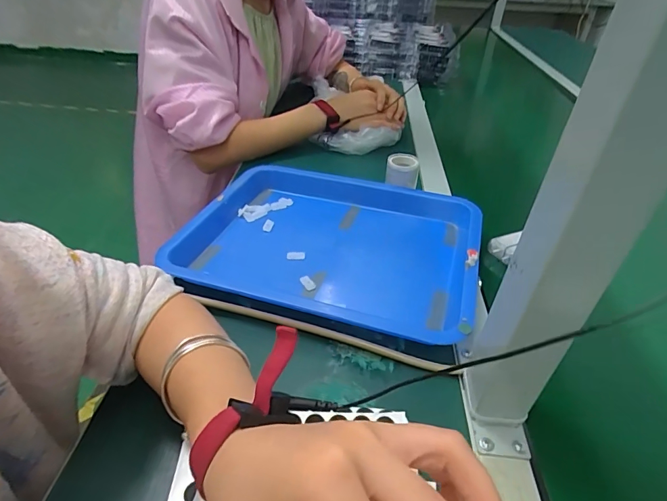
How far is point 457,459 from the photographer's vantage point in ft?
0.519

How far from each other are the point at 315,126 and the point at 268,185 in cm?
18.1

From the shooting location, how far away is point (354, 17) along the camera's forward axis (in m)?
1.338

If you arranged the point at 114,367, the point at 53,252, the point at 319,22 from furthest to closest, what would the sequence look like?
1. the point at 319,22
2. the point at 114,367
3. the point at 53,252

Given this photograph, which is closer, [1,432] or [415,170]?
[1,432]

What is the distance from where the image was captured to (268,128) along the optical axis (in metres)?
0.698

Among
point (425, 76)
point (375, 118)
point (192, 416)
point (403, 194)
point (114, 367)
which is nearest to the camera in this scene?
point (192, 416)

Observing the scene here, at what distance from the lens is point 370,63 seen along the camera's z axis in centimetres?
110.5

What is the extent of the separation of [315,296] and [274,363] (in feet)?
0.797

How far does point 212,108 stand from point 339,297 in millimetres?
362

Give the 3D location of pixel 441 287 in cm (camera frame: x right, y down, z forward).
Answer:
(12.2, 4.2, 46.8)

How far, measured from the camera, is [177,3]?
0.608 meters

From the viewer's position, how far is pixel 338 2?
1337mm

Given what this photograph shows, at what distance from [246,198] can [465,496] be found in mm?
473

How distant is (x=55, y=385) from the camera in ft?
0.908

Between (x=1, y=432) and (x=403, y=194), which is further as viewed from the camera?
(x=403, y=194)

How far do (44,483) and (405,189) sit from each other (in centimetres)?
47.7

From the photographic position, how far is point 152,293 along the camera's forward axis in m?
0.312

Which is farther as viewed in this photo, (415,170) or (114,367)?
(415,170)

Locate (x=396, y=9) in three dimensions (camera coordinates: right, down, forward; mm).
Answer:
(199, -758, 1302)

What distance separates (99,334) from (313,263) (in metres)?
0.247

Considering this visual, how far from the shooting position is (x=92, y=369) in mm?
298

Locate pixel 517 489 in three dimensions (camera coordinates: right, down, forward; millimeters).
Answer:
(129, 168, 291)
